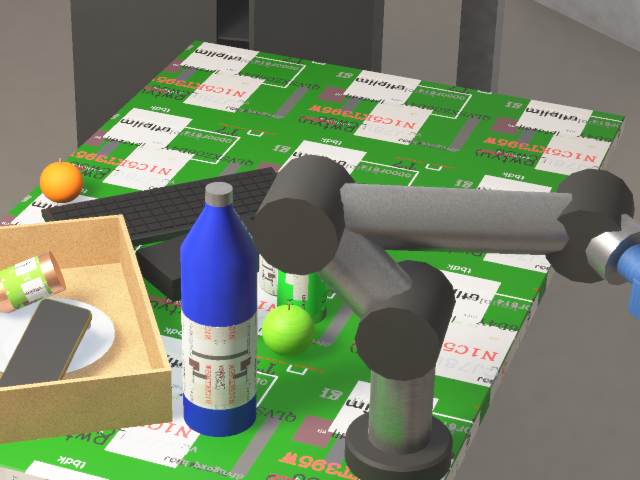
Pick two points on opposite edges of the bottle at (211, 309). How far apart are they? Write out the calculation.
Actual span ~ 8.7 cm
Edge pixels: (181, 309), (257, 309)
Span in pixels = 257 - 181 = 76 px
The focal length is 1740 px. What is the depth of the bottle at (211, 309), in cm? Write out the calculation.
Depth = focal length * actual span / span in pixels = 1740 * 8.7 / 76 = 199.2 cm
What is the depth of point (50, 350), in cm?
212.6
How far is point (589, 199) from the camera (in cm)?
195.6
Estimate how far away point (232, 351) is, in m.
2.000
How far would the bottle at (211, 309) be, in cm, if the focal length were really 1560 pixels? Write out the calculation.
Depth = focal length * actual span / span in pixels = 1560 * 8.7 / 76 = 178.6 cm
